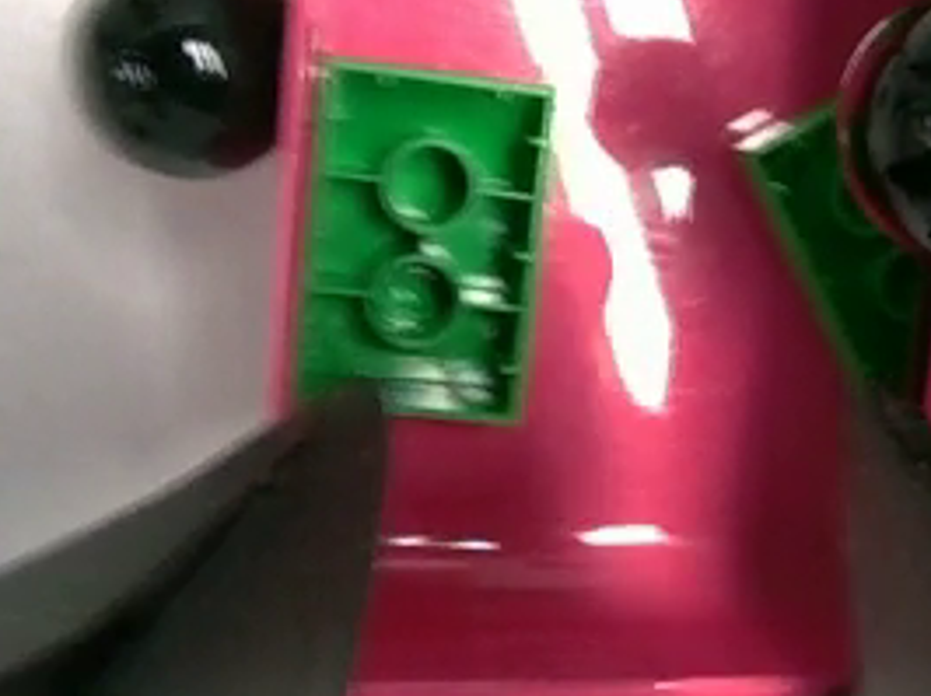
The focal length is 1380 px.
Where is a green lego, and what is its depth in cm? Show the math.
Pixel: (432, 166)
Endpoints: (409, 412), (437, 74)
Size in pixels = sqrt((437 - 409)^2 + (412 - 74)^2) = 339 px
Physical size ≈ 4.8 cm
Distance from the camera = focal length * physical size / size in pixels = 1380 * 4.8 / 339 = 19.5 cm
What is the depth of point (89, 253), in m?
0.256
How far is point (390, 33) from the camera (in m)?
0.200
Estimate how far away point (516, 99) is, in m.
0.191
